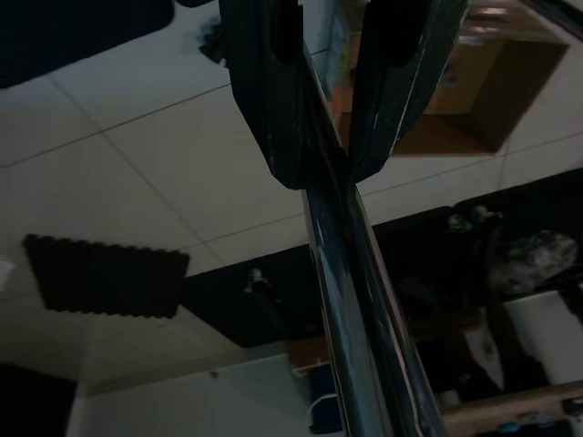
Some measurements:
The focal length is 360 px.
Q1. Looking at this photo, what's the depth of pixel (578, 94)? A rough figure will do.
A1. 91 centimeters

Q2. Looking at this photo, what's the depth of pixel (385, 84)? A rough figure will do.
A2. 7 centimeters

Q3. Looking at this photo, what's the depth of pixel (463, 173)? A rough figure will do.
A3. 110 centimeters

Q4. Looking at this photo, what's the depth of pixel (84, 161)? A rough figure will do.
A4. 89 centimeters

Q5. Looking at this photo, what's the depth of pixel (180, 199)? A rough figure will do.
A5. 102 centimeters

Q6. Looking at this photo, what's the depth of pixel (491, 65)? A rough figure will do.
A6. 81 centimeters

